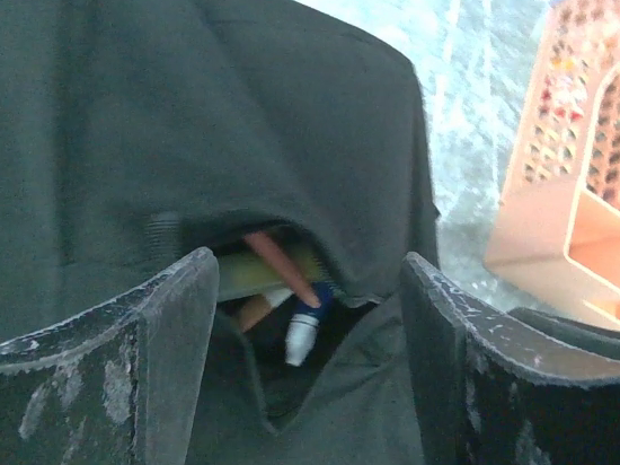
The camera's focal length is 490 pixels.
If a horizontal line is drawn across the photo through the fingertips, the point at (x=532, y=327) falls below it.
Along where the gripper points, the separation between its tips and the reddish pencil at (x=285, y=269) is 0.05m.
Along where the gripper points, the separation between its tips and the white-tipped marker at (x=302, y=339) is 0.03m.
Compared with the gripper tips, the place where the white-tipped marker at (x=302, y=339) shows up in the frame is lower.
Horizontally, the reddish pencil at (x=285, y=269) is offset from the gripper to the left.
